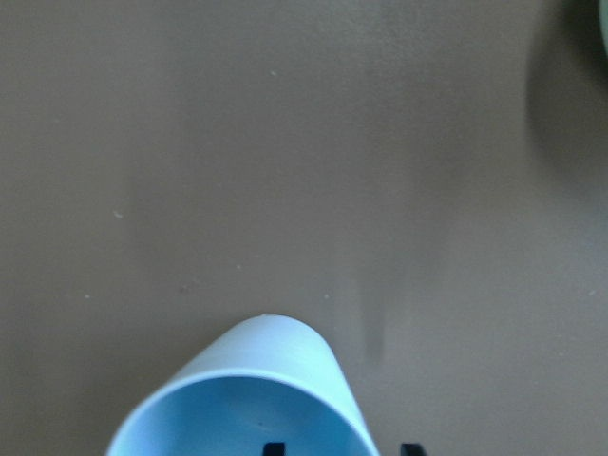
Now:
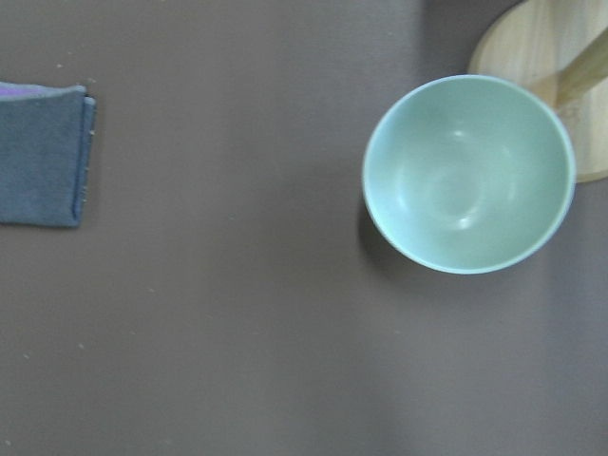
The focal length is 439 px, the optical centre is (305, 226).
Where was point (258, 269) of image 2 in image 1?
[336, 181]
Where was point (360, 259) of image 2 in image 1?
[533, 165]
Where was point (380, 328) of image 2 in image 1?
[561, 289]
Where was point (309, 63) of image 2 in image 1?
out of view
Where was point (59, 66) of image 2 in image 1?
out of view
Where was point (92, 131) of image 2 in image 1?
out of view
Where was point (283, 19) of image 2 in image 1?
out of view
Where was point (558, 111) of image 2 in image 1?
out of view
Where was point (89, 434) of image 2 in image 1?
out of view
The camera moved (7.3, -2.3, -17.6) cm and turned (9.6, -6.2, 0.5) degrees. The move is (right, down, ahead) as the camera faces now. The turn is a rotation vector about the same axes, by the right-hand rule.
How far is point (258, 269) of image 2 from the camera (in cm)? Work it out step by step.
Match in image 1: (336, 181)
Lens distortion: small
Without the rotation = (336, 181) rotated by (-9.6, 6.2, -0.5) degrees = (384, 254)
Disparity in x = 384 - 258 = 126 px
Pixels from centre = 384 - 305 = 79 px
Depth = (focal length * move right - pixels from centre * move ahead) / disparity = (439 * 7.3 - 79 * (-17.6)) / 126 = (3204.7 - (-1390.4)) / 126 = 4595.1 / 126 = 36.5 cm
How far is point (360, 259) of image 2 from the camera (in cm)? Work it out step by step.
Match in image 1: (533, 165)
Lens distortion: small
Without the rotation = (533, 165) rotated by (-9.6, 6.2, -0.5) degrees = (594, 235)
Disparity in x = 594 - 360 = 234 px
Pixels from centre = 594 - 305 = 289 px
Depth = (focal length * move right - pixels from centre * move ahead) / disparity = (439 * 7.3 - 289 * (-17.6)) / 234 = (3204.7 - (-5086.4)) / 234 = 8291.1 / 234 = 35.4 cm
